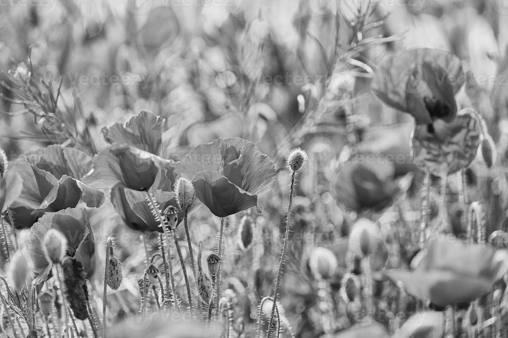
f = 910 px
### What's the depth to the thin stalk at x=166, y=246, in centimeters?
58.3 centimeters

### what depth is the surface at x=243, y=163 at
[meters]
0.601 meters

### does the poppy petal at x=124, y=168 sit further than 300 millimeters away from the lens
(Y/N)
Y

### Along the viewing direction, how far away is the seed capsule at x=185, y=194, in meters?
0.560 meters

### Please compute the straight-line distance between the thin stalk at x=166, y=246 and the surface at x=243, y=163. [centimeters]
7.5 centimeters

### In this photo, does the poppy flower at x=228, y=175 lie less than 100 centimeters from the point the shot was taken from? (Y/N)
Y

